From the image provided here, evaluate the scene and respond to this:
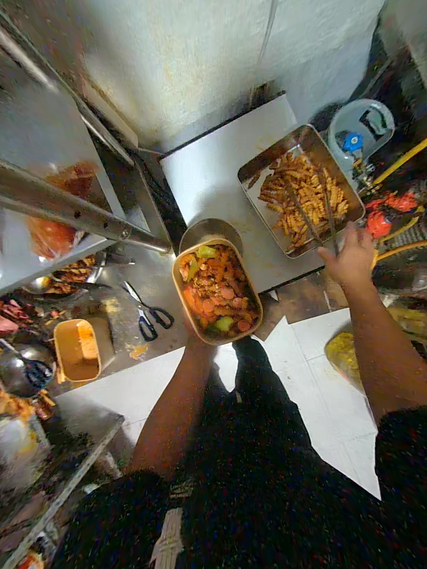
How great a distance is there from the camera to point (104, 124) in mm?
457

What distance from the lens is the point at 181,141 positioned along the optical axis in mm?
644

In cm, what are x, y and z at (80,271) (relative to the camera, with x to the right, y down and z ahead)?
(-37.5, -3.6, 53.3)

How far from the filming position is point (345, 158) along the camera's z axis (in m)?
0.688

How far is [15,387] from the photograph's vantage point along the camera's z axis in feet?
2.010

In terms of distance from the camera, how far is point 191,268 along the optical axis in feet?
1.095

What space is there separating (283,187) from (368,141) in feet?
1.459

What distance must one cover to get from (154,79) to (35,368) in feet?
2.914

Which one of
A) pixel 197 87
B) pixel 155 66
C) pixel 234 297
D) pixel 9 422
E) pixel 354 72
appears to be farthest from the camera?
pixel 354 72

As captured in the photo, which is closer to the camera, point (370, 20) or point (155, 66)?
point (155, 66)

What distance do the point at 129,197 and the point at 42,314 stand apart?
45.1 cm

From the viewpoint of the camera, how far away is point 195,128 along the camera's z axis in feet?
2.063

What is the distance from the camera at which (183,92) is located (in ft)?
1.809

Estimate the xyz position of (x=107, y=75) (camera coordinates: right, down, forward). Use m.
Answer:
(-0.250, -0.494, 0.447)

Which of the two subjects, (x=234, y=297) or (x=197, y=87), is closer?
(x=234, y=297)

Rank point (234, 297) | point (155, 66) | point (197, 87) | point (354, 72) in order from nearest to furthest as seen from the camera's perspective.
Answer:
point (234, 297) < point (155, 66) < point (197, 87) < point (354, 72)

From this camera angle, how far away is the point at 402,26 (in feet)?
1.842

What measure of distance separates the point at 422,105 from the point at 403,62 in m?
0.148

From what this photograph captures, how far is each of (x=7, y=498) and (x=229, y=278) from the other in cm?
88.7

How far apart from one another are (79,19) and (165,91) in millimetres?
216

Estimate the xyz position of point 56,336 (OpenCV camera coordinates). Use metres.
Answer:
(-0.450, 0.149, 0.543)

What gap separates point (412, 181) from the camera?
673 millimetres

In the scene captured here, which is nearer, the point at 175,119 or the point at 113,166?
the point at 113,166
